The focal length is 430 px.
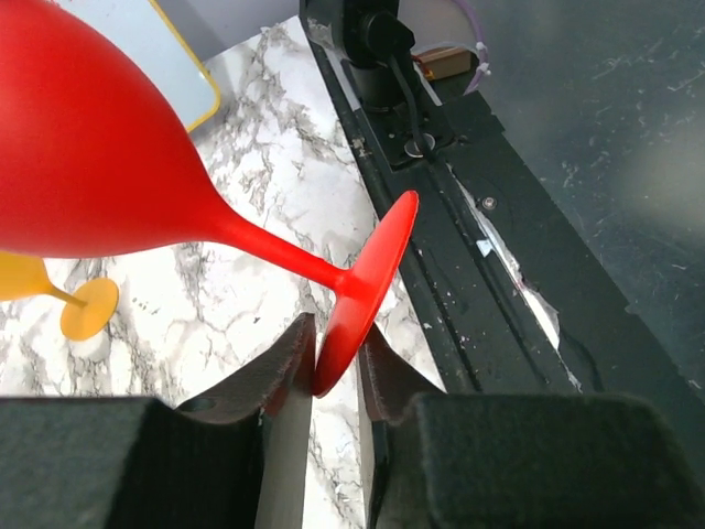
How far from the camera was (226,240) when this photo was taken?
0.141 m

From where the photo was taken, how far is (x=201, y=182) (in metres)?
0.135

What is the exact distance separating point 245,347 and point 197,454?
0.360 m

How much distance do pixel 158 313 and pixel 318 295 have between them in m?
0.177

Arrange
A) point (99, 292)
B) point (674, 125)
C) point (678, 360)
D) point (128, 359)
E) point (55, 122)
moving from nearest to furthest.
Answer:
point (55, 122) → point (678, 360) → point (674, 125) → point (128, 359) → point (99, 292)

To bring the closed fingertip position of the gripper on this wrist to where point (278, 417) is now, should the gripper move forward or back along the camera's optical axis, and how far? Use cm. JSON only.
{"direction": "back", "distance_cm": 7.1}

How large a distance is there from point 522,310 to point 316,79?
385 millimetres

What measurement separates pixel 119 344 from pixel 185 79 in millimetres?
318

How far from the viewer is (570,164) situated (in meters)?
0.378

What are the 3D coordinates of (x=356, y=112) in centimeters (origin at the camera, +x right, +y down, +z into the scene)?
(0.0, -17.9, 49.1)

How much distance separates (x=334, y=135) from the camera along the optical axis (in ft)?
1.592

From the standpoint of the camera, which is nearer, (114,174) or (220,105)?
(114,174)

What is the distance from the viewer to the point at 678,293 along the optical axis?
0.305 metres

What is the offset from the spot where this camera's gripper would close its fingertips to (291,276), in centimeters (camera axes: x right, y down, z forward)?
(-5.5, -1.3, 26.5)

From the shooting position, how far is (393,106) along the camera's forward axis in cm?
45.2

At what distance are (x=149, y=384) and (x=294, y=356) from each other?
362 mm

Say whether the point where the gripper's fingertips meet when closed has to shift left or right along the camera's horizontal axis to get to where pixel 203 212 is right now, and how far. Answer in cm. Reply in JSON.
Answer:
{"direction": "left", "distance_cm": 4.1}

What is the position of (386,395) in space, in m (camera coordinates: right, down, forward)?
(0.006, 0.023, 0.079)

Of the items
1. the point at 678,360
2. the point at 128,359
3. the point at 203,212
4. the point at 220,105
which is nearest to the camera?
the point at 203,212

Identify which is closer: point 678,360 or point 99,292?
point 678,360

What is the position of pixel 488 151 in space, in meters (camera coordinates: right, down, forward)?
(0.126, -0.112, 0.408)

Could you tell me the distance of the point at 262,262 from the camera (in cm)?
43.1

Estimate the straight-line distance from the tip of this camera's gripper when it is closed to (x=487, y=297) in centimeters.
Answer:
22.8

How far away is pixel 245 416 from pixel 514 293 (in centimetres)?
31.2

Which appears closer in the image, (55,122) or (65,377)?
(55,122)

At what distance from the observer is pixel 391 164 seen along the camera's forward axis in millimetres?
430

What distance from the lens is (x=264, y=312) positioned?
404mm
